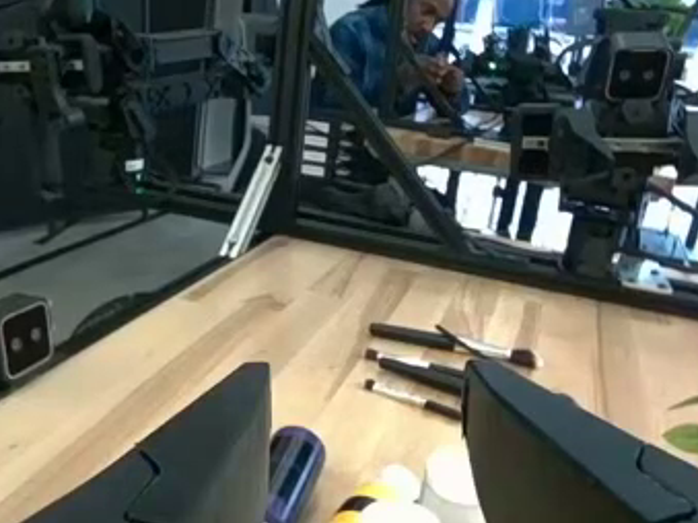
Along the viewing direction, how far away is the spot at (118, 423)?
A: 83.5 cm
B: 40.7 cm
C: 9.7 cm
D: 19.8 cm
B: 40.7 cm
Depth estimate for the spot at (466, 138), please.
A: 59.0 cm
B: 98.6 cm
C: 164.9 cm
C: 164.9 cm
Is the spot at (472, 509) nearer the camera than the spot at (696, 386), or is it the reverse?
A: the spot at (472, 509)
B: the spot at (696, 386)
A: the spot at (472, 509)
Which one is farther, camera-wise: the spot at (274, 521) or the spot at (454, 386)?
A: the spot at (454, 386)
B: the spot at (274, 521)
A: the spot at (454, 386)
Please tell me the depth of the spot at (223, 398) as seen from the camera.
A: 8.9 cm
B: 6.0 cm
A: 8.9 cm
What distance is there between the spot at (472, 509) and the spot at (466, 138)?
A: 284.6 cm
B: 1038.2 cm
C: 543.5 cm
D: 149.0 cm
D: 149.0 cm
